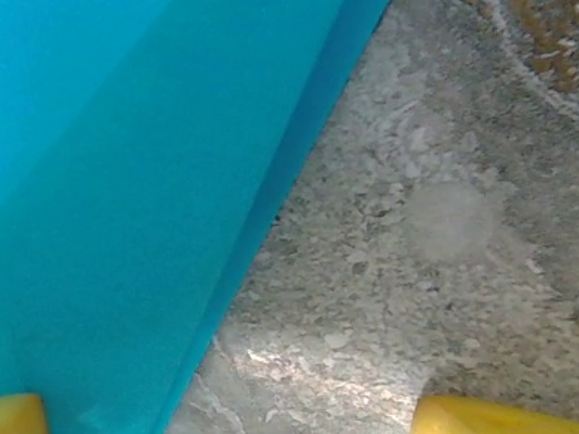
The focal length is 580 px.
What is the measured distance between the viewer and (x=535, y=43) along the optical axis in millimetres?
75

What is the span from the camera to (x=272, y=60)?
77mm

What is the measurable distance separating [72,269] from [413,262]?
0.174 feet

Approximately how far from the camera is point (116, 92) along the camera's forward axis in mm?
82

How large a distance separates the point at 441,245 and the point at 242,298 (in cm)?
3.5

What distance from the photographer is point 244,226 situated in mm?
90

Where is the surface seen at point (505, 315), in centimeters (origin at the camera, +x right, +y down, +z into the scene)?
(3.1, 1.4, 8.6)

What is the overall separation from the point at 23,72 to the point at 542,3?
79 mm

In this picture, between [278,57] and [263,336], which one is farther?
[263,336]

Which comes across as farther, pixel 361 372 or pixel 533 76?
pixel 361 372

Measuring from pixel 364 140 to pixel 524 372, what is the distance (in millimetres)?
41

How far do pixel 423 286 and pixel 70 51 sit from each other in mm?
66

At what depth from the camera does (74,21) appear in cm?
8.8

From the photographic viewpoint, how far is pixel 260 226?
0.300 ft

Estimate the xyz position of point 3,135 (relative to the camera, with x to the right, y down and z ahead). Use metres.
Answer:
(-0.052, -0.015, 0.100)

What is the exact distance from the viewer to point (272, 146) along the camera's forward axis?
0.270 feet

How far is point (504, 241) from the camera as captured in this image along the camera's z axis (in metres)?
0.083

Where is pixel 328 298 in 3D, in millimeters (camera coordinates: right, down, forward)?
(6, 13, 95)

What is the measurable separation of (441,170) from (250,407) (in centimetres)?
5.6

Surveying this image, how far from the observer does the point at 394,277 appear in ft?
0.296
